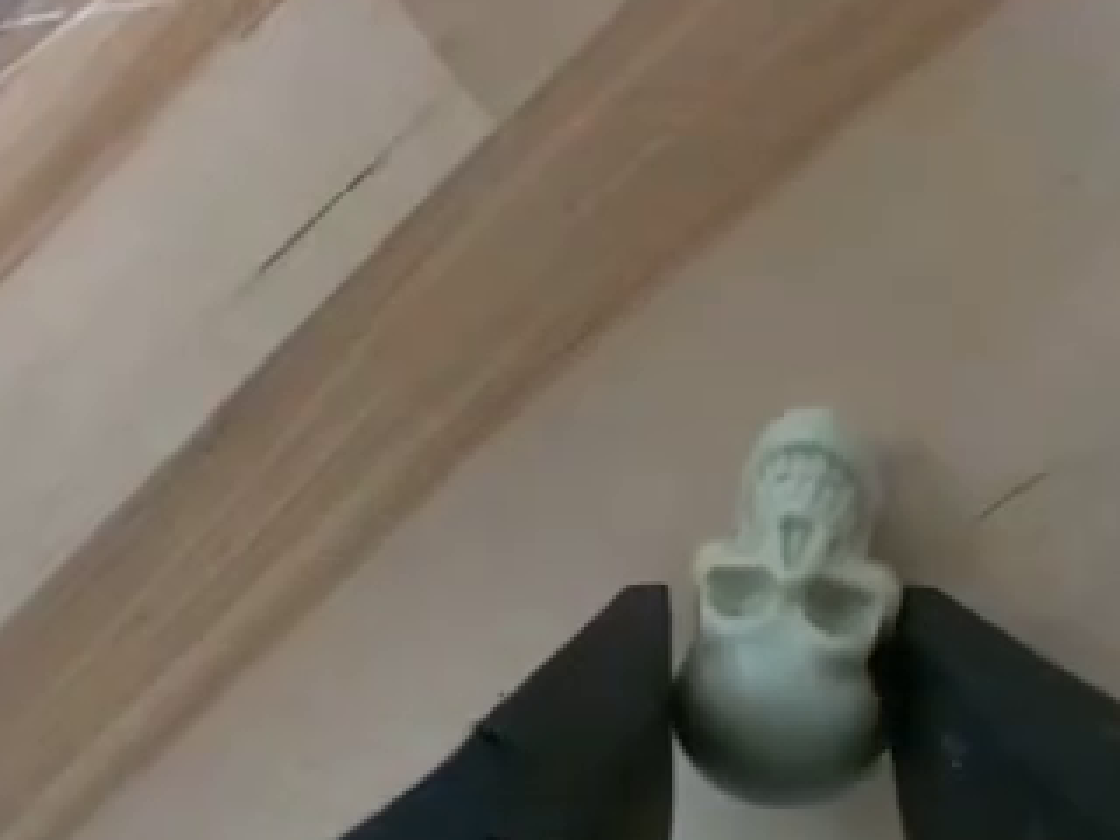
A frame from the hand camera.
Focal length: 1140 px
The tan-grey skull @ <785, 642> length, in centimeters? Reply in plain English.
The real-world length of the tan-grey skull @ <785, 642> comes to approximately 3 centimeters.
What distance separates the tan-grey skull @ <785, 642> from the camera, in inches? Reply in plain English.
The depth of the tan-grey skull @ <785, 642> is 4 inches.
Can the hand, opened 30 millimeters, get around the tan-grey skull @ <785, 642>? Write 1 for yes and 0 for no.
1
